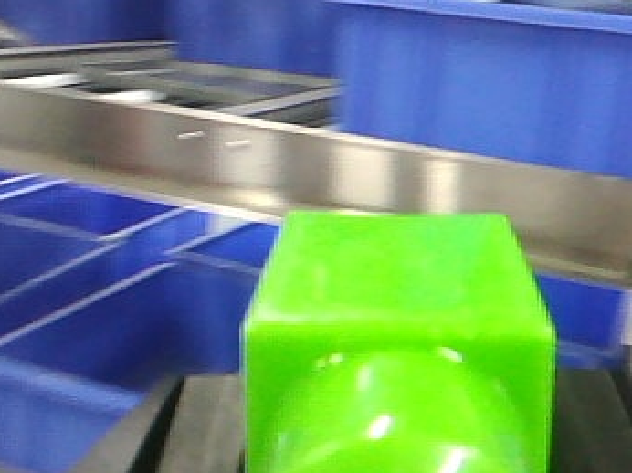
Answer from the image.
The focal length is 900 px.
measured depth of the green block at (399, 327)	9 cm.
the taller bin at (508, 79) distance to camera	87 cm.
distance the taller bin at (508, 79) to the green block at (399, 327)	81 cm.
